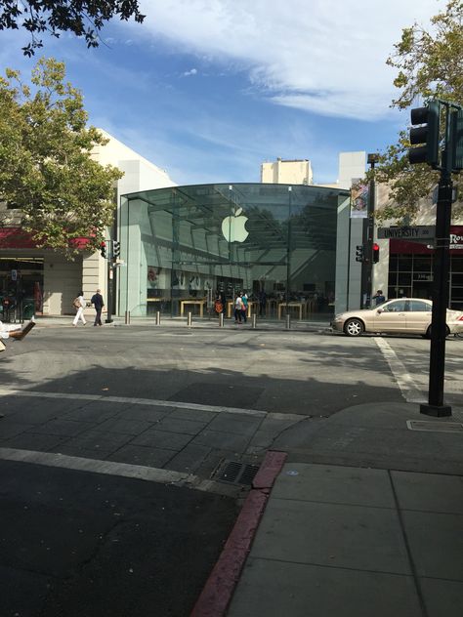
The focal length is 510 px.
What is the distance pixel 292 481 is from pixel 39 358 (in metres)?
9.19

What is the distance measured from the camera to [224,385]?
30.1 ft

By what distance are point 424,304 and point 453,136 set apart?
11879 millimetres

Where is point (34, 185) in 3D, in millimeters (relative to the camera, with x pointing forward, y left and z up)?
(22312, 8619, 5411)

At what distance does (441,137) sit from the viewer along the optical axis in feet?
50.3

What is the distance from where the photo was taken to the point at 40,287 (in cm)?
3241

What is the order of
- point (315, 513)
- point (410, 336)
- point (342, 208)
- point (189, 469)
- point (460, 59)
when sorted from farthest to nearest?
point (342, 208)
point (410, 336)
point (460, 59)
point (189, 469)
point (315, 513)

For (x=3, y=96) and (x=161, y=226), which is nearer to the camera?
(x=3, y=96)

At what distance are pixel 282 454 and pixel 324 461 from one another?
45 centimetres

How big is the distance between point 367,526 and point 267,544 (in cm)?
79

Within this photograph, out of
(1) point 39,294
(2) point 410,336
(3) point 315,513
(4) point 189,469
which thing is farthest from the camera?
(1) point 39,294

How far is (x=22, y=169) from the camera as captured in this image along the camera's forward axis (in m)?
22.5

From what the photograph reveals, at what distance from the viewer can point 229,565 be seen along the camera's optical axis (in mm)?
3203

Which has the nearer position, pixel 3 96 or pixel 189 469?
pixel 189 469

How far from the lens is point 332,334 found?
20.0m

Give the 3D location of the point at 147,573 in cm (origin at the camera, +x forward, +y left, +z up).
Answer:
(322, 53, -168)

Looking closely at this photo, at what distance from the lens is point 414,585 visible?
294cm

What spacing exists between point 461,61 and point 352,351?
859cm

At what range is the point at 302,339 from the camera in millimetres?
17281

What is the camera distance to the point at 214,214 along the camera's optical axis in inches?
1147

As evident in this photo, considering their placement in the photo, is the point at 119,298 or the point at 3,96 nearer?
the point at 3,96

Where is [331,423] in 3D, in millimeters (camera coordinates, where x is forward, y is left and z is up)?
(6527, -1283, -1470)

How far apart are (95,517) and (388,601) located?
2252 millimetres
